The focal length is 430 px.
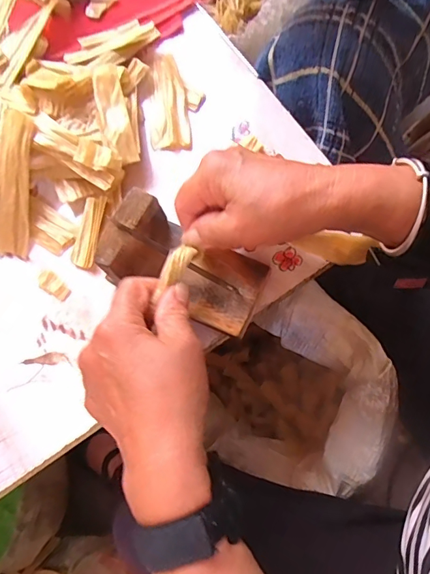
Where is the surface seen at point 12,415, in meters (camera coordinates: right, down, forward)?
(-0.145, 0.099, 0.344)

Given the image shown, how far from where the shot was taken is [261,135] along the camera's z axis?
39.4cm

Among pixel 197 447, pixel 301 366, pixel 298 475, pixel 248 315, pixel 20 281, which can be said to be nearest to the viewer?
pixel 197 447

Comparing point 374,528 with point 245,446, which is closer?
point 374,528

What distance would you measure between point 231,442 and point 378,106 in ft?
1.300

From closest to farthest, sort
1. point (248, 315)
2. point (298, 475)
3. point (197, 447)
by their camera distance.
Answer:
1. point (197, 447)
2. point (248, 315)
3. point (298, 475)

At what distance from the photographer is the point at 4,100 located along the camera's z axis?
1.307ft

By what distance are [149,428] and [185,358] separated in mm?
46

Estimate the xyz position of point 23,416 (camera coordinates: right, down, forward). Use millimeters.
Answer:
(-137, 99, 343)

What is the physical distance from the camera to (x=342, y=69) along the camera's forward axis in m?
0.419

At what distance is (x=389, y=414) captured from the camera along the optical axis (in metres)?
0.400

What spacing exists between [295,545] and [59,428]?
0.668 feet

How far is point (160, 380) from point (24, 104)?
261 mm

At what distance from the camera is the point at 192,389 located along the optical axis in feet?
0.856

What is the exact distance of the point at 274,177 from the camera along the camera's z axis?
0.908 ft

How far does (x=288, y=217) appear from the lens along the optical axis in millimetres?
272

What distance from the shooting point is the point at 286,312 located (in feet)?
1.429

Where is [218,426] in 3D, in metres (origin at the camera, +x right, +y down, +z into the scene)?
(0.008, 0.166, 0.501)

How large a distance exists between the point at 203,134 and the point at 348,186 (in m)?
0.177

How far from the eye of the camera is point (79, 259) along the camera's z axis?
0.374 meters

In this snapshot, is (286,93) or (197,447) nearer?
(197,447)

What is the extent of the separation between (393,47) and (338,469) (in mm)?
434

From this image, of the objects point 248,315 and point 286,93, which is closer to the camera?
point 248,315
